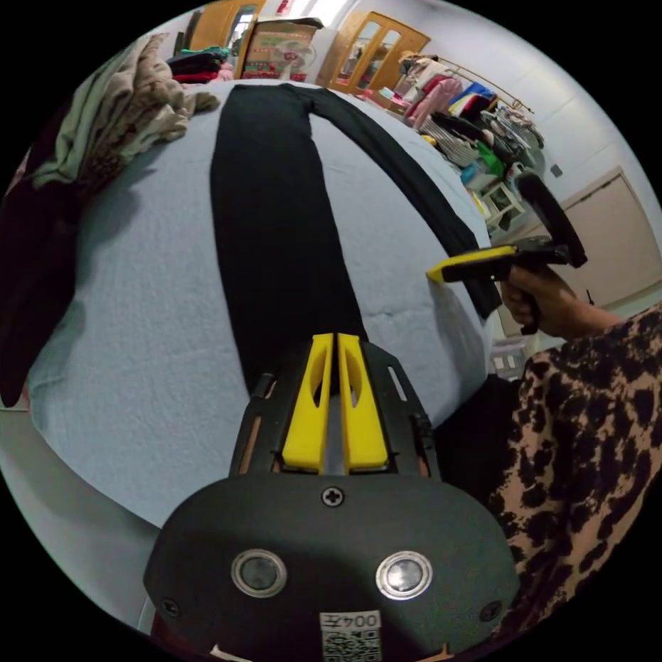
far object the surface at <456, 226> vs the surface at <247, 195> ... the surface at <456, 226>
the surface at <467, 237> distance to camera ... 0.460 metres
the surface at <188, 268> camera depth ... 0.223 metres
